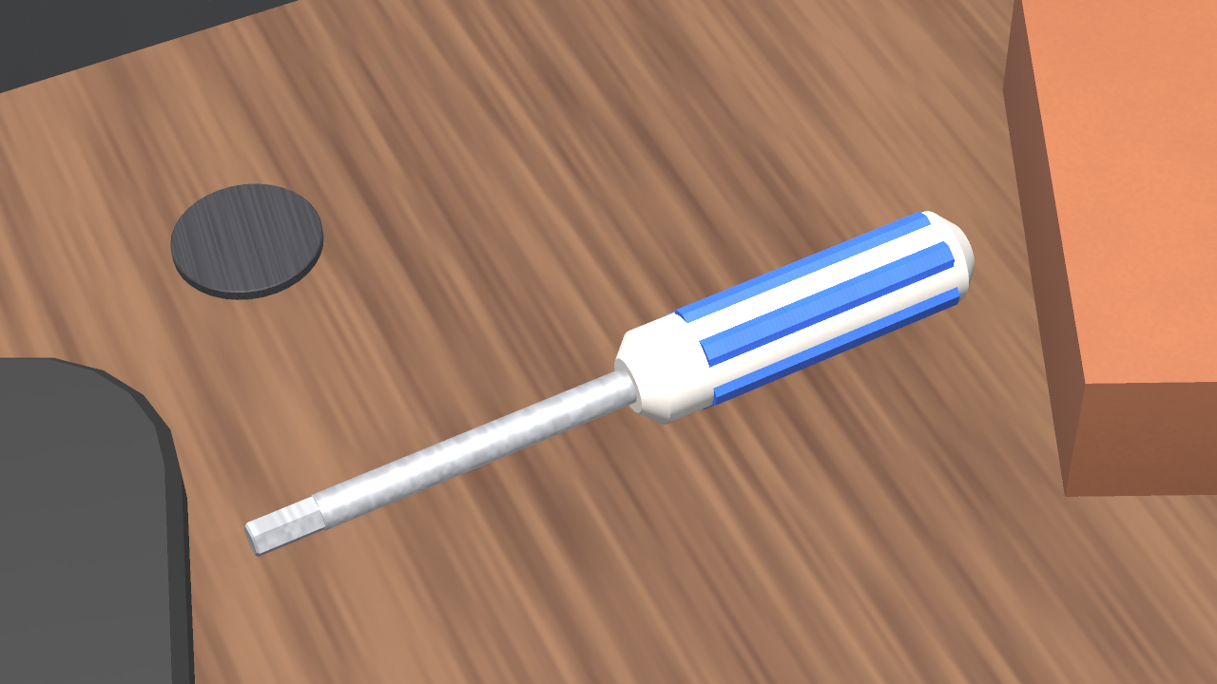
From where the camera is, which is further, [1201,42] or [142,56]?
[142,56]

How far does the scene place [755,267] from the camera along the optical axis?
1.267 ft

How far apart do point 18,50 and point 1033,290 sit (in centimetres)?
44.2

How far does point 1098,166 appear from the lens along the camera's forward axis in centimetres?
36.5

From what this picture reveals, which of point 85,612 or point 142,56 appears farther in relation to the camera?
point 142,56

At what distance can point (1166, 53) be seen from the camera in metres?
0.380

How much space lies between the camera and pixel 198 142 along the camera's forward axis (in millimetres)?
407

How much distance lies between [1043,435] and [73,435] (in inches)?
5.41

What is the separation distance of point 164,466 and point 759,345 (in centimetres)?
8.5

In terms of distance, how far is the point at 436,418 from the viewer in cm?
36.7

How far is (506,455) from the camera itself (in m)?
0.354

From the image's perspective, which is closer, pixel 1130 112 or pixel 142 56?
pixel 1130 112

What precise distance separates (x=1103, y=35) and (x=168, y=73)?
0.152 m

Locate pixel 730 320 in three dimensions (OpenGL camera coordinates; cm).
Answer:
(1.7, 0.3, -35.9)

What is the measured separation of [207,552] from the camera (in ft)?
1.155

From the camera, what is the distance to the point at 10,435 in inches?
13.93

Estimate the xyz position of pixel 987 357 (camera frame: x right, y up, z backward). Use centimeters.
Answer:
(5.6, -0.2, -37.3)
